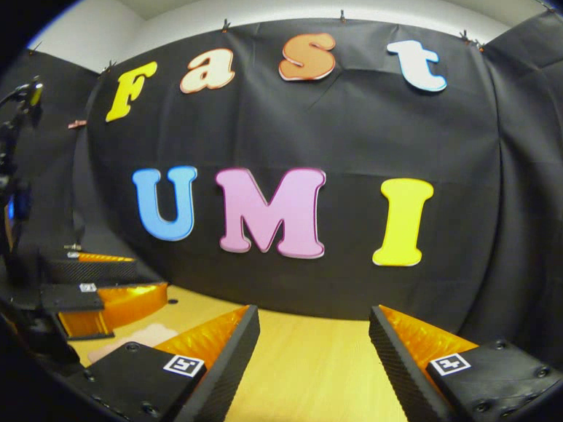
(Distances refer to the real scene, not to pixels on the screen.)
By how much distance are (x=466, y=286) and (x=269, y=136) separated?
0.865m

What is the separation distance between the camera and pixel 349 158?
61.0cm

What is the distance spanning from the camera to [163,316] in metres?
0.754

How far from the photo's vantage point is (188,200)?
2.486ft

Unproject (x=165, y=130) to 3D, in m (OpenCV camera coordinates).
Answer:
(-0.448, -0.338, 0.755)

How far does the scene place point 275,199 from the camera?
2.232 ft

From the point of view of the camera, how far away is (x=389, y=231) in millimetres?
612

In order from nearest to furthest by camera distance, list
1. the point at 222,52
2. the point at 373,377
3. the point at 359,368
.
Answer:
1. the point at 373,377
2. the point at 359,368
3. the point at 222,52

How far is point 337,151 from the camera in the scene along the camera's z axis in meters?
0.616

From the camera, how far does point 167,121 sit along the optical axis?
749mm

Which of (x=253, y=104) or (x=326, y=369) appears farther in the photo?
(x=253, y=104)

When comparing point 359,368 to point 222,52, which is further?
point 222,52

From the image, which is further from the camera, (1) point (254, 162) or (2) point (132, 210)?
(2) point (132, 210)

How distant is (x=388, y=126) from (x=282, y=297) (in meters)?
0.730

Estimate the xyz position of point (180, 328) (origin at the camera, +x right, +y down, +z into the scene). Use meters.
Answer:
(-0.384, 0.480, 0.689)

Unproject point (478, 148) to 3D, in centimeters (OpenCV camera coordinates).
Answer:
(59.2, -21.9, 49.6)

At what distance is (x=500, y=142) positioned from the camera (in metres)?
0.460

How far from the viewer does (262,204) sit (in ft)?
2.274

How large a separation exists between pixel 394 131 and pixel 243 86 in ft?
1.646

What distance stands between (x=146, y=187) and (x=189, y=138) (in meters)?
0.279

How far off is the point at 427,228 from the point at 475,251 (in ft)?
0.703

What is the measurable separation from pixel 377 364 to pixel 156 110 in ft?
4.079

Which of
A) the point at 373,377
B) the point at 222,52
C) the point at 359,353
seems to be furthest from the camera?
the point at 222,52
